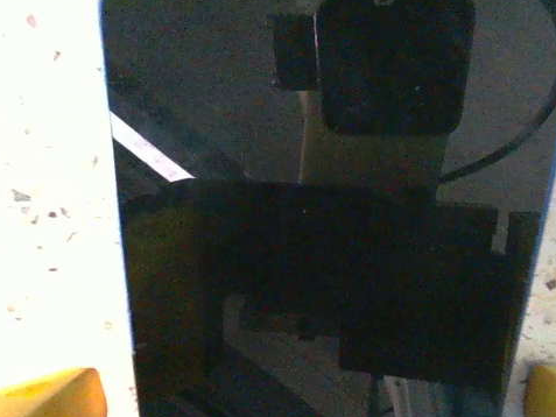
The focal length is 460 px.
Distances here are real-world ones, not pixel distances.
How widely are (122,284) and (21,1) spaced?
0.179 feet

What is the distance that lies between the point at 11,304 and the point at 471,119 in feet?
0.329

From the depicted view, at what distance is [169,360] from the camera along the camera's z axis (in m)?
0.099

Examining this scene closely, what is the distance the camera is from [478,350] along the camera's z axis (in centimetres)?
8.8

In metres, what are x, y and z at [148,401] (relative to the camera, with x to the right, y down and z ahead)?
(-0.029, 0.043, 0.103)

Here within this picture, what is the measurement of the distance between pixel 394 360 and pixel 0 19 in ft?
0.318

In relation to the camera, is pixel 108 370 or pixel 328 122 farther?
pixel 108 370

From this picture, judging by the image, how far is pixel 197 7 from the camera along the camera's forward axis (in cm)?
7.8

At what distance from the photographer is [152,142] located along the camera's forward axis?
8.5 centimetres

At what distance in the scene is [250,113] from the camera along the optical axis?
0.081 m

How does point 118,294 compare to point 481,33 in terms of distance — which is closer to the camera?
point 481,33

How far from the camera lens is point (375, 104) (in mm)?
78

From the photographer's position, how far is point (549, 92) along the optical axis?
7.3 cm

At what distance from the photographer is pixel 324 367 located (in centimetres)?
9.4

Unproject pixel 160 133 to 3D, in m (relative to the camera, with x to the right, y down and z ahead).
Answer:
(-0.021, -0.014, 0.085)

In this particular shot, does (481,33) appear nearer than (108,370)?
Yes

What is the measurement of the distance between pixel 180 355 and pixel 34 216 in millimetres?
41

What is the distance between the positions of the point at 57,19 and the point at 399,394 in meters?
0.097

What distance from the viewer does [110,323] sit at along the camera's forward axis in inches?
3.87

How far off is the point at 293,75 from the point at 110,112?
34mm

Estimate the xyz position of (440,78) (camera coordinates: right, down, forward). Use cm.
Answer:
(2.7, -2.2, 7.5)
